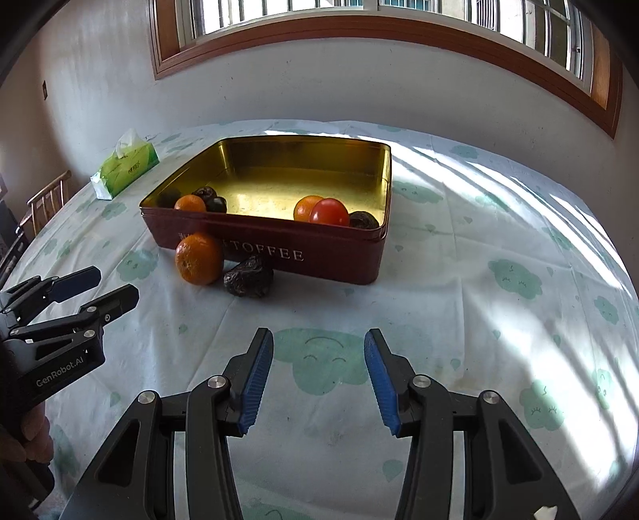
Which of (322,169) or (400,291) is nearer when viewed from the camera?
(400,291)

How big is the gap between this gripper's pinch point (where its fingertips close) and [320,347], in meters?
0.03

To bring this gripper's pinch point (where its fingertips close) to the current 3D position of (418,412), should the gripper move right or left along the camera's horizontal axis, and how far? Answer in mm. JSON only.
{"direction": "right", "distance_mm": 31}

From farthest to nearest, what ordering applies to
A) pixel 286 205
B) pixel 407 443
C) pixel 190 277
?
1. pixel 286 205
2. pixel 190 277
3. pixel 407 443

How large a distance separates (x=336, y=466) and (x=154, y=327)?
0.16m

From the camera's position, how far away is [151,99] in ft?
2.08

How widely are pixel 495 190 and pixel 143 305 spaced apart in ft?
1.51

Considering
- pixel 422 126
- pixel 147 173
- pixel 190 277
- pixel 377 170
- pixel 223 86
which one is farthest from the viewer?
pixel 223 86

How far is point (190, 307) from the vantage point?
17.3cm

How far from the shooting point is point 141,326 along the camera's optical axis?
0.16 meters

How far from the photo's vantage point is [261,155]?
30.8 centimetres

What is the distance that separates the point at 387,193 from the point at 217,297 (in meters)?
0.15

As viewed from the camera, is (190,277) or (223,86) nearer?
(190,277)

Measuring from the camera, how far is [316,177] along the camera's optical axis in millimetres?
296

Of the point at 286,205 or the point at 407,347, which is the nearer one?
the point at 407,347

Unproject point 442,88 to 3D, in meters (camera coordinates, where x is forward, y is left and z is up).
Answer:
(0.412, -0.298, 0.439)

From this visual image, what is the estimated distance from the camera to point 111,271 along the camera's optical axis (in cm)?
20.4

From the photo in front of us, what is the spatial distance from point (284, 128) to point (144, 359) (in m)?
0.48

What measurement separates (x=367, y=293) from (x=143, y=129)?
1202mm

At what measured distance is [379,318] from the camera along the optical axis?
16.4cm

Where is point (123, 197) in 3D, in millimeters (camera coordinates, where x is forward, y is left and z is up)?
(321, 347, 133)

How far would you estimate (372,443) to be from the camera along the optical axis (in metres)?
0.11

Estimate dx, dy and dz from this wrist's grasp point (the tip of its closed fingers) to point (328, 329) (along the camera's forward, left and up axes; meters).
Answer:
(0.032, -0.006, -0.002)

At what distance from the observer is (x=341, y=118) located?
1.854 ft

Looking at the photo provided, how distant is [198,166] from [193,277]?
183 millimetres

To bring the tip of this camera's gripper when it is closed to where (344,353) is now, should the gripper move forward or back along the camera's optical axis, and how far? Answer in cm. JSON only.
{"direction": "forward", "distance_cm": 1.9}

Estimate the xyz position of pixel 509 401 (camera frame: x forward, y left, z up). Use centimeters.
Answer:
(11.2, -13.1, -8.8)
